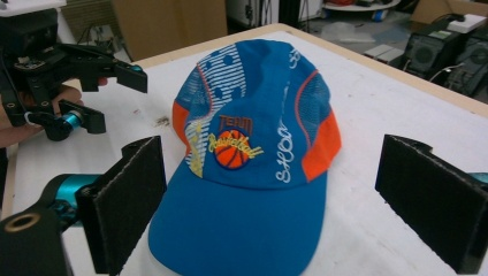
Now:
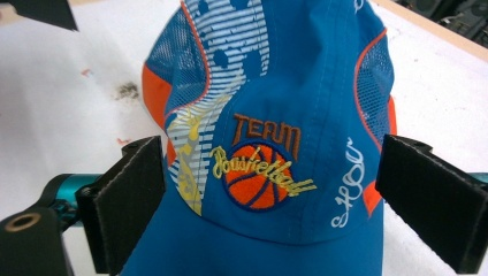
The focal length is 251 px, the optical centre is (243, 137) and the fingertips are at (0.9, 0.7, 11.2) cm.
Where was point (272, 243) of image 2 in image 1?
[241, 190]
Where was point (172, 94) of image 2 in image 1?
[189, 114]
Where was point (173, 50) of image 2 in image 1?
[191, 90]
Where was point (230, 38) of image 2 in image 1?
[224, 81]
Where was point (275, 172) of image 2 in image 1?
[240, 144]
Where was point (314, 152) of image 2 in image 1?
[259, 131]
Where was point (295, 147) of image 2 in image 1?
[250, 129]
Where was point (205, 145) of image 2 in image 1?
[204, 134]
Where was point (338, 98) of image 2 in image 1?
[272, 102]
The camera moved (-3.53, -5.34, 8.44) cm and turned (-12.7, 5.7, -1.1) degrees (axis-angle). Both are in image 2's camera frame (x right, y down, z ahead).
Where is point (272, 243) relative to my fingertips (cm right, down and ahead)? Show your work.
Same point in image 1: (241, 190)
Lens distortion: small
Corrected for the turn = (241, 190) rotated by (12.7, -5.7, 1.1) degrees = (216, 133)
Parallax in y = 133 - 243 = -110 px
Pixels from centre = 133 - 137 = -4 px
Depth = (focal length × move down - pixels from centre × move ahead) / parallax = (251 × (-5.34) - (-4) × 8.44) / (-110) = (-1340.34 - (-33.76)) / (-110) = -1306.58 / (-110) = 11.9 cm
Right of the camera = (x - centre x) × depth / focal length = (272 - 243) × 11.9 / 251 = 1.4 cm
Down from the camera = (y - centre y) × depth / focal length = (243 - 137) × 11.9 / 251 = 5.0 cm
From the fingertips = (right, down, depth) - fingertips = (1.4, 5.0, 11.9) - (0.9, 0.7, 11.2) = (0.5, 4.3, 0.7) cm
Would the fingertips close on that exact spot? no
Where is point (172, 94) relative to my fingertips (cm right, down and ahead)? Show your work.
Same point in image 1: (189, 114)
Lens distortion: small
Corrected for the turn = (189, 114) rotated by (12.7, -5.7, 1.1) degrees = (160, 53)
Parallax in y = 53 - 94 = -41 px
Pixels from centre = 53 - 137 = -84 px
Depth = (focal length × move down - pixels from centre × move ahead) / parallax = (251 × (-5.34) - (-84) × 8.44) / (-41) = (-1340.34 - (-708.96)) / (-41) = -631.38 / (-41) = 15.4 cm
Right of the camera = (x - centre x) × depth / focal length = (172 - 243) × 15.4 / 251 = -4.4 cm
Down from the camera = (y - centre y) × depth / focal length = (94 - 137) × 15.4 / 251 = -2.6 cm
From the fingertips = (right, down, depth) - fingertips = (-4.4, -2.6, 15.4) - (0.9, 0.7, 11.2) = (-5.3, -3.3, 4.2) cm
Would the fingertips close on that exact spot? no
